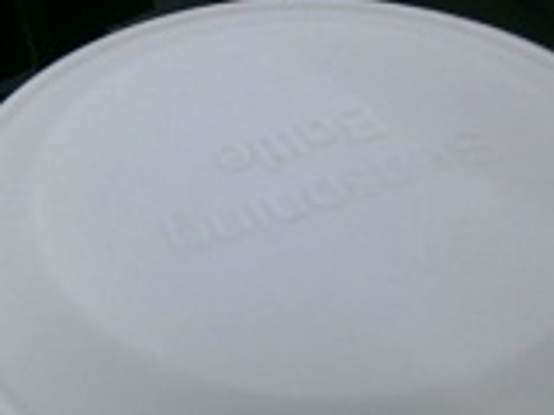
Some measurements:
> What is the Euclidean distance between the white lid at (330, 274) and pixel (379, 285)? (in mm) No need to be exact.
approximately 4 mm
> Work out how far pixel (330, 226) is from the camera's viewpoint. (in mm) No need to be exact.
approximately 74 mm
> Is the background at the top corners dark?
Yes, it's dark.
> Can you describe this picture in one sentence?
A blurry close-up shows a pale, round, lid-like surface with faint raised lettering, against a dark background.
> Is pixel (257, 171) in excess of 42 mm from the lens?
yes
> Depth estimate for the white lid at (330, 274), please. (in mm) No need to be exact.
approximately 70 mm
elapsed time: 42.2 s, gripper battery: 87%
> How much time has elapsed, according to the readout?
The elapsed time is 42.2 seconds.
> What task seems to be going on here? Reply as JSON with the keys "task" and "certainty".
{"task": "unclear; the camera is held close to a round object", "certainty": "low"}
